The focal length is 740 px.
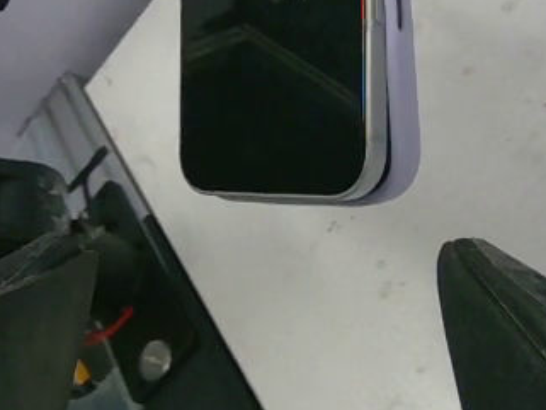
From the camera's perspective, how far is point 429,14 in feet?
1.606

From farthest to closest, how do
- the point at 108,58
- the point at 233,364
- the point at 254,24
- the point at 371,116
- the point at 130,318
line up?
the point at 108,58, the point at 130,318, the point at 233,364, the point at 254,24, the point at 371,116

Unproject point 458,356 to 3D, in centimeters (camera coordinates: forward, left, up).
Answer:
(13.6, -3.4, -2.7)

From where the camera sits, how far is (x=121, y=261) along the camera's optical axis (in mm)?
563

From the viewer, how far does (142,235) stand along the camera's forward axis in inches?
23.39

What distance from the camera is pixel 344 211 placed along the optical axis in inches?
18.99

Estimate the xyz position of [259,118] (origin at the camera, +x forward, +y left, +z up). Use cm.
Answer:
(19.8, 0.4, 2.3)

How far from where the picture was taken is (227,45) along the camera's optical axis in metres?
0.207

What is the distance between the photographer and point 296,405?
45.6 cm

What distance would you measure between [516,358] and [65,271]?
0.077 m

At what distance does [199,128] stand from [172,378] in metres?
0.346

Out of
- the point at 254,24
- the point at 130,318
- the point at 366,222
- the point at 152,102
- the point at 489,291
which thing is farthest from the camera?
the point at 152,102

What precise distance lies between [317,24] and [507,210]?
0.851ft

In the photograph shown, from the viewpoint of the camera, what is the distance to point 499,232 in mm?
407

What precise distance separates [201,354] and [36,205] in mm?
152

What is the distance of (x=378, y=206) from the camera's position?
46.6cm

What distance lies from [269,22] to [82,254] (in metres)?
0.083

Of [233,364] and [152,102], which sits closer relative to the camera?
[233,364]

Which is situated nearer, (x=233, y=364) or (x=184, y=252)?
(x=233, y=364)

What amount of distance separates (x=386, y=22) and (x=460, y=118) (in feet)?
0.948

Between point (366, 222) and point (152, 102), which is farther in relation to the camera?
point (152, 102)

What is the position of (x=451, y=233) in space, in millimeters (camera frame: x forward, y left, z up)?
(425, -103, -16)

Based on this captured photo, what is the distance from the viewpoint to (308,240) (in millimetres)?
493
